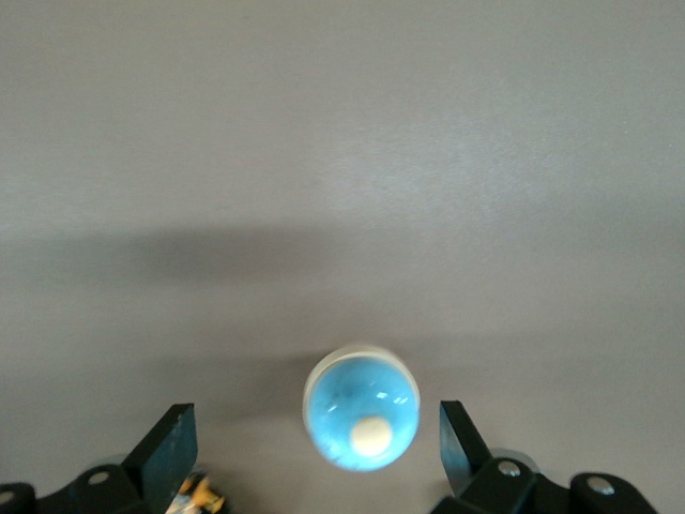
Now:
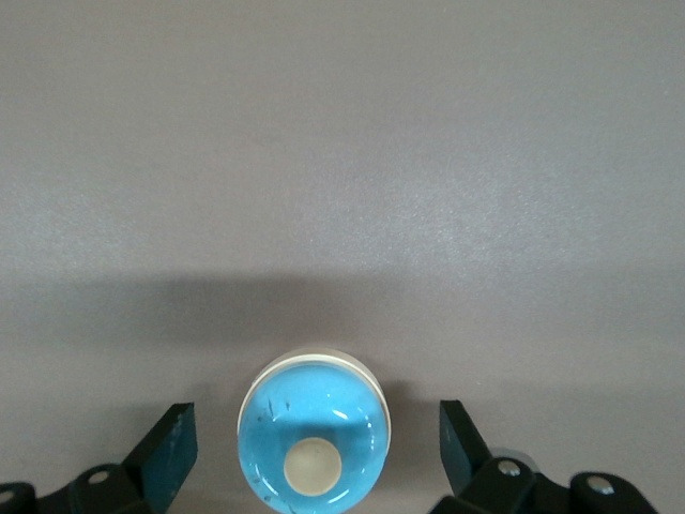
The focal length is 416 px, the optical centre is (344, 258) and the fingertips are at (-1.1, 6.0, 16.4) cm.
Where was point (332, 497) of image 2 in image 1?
[383, 454]
